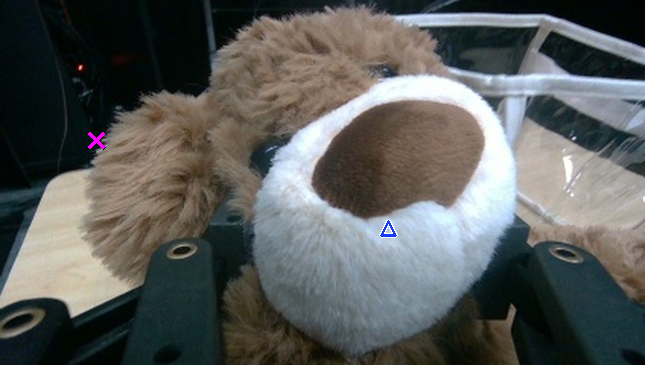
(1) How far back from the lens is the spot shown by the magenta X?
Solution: It's about 137.0 cm away.
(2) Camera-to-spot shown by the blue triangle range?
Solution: 6.4 cm or so.
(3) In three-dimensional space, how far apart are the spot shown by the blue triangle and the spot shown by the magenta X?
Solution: It comes to 162.8 cm.
